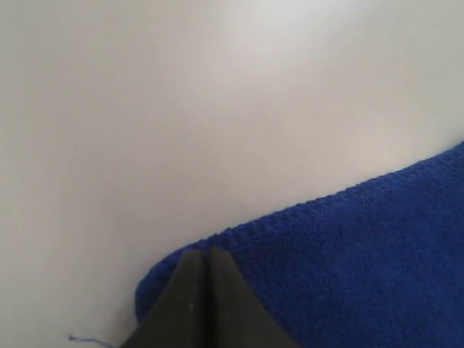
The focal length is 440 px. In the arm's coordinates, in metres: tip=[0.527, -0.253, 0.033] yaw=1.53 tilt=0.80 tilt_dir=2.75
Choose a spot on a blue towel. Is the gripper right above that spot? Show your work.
Blue towel: at (368, 271)
Spot straight below the gripper: (185, 290)
Offset right in the image ≈ 0.054 m
Offset up in the image ≈ 0.006 m
Image right, in the arm's axes = (cos(yaw), sin(yaw)) = (cos(1.53), sin(1.53)) = (0.041, 0.999)
Image up, in the arm's axes = (-sin(yaw), cos(yaw)) = (-0.999, 0.041)
Move = offset right × image right + offset up × image up = 0.054 × (0.041, 0.999) + 0.006 × (-0.999, 0.041) = (-0.004, 0.054) m
Target = tip + move = (0.527, -0.253) + (-0.004, 0.054) = (0.523, -0.199) m
Distance to move = √((-0.004)² + 0.054²) = 0.054 m
Lined up (within 0.02 m)? 0.054 ≥ 0.02, so no
